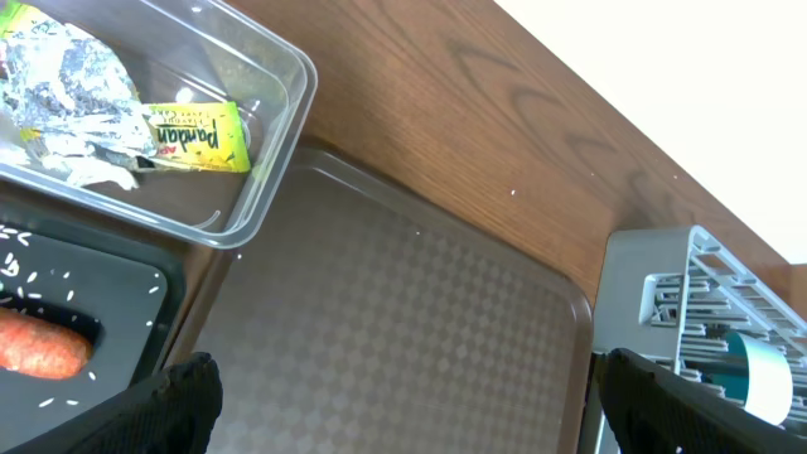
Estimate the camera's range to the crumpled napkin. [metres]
About 0.238 metres.
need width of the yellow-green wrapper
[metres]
About 0.062 metres.
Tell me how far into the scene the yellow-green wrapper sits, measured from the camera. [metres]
About 0.298 metres.
